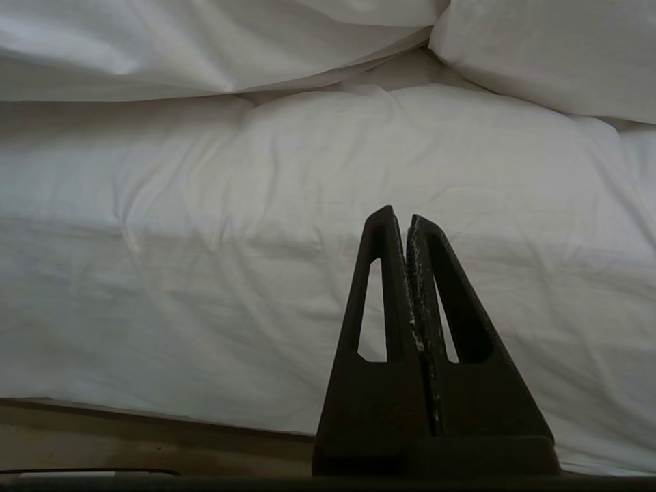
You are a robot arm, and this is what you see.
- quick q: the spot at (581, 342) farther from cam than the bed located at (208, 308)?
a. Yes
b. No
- b
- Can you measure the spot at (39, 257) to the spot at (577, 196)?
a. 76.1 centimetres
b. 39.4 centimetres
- b
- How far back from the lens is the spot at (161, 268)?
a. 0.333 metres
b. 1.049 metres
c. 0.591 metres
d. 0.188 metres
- a
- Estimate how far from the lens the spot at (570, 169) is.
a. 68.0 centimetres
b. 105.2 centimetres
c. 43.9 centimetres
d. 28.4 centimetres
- d
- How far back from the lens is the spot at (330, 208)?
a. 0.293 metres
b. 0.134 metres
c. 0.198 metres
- a
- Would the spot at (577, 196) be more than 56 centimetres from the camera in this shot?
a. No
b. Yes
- a
